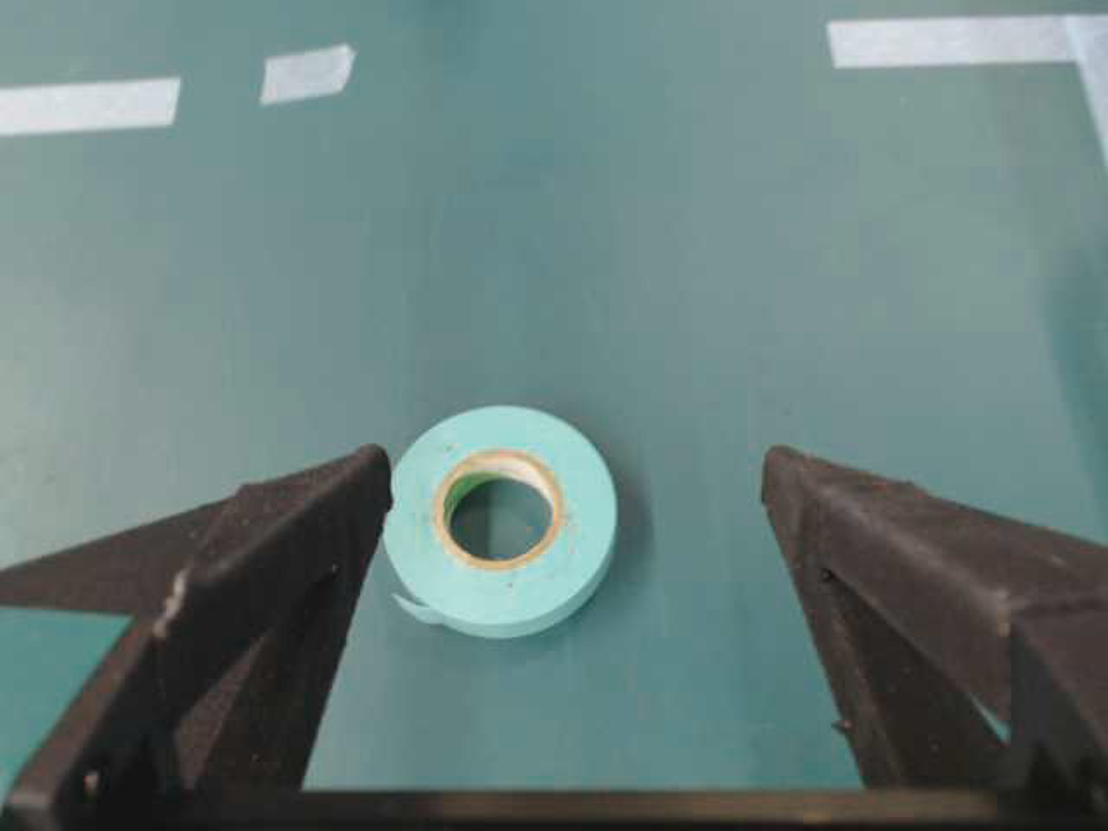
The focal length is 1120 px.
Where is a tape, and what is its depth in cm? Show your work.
Pixel: (487, 598)
Endpoints: (482, 635), (520, 410)
Span in pixels = √((520 − 482)² + (635 − 410)²) = 228 px
Real span ≈ 5.4 cm
Distance from the camera = focal length × real span / span in pixels = 1120 × 5.4 / 228 = 26.5 cm
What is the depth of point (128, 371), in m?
0.291
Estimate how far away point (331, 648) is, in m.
0.132
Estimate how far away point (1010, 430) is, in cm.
27.1
